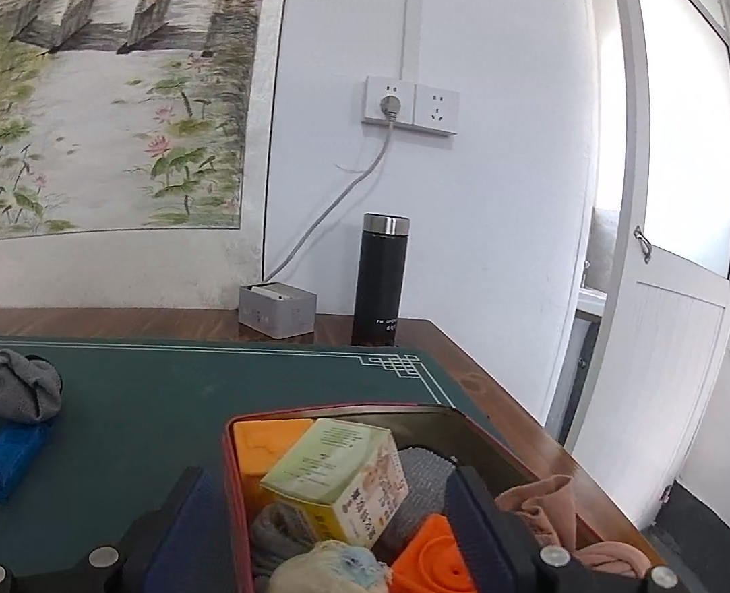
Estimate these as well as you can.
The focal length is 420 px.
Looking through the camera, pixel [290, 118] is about 67 cm away.
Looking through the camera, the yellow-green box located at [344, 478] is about 16 cm away.
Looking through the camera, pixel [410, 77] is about 69 cm away.
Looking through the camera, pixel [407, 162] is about 73 cm away.
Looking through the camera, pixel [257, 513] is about 19 cm away.
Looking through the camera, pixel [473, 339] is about 82 cm away.
